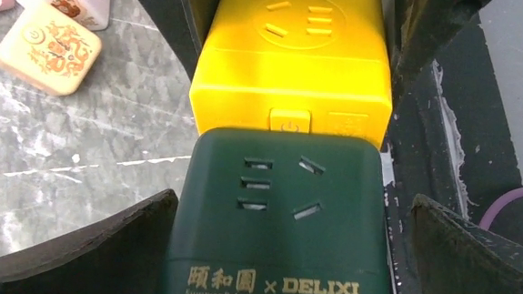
Which vertical line of a 3x3 composition grid lies closer to the beige cube plug: left or right? Left
Would shoving the beige cube plug leftward bring it closer to the middle of the picture? No
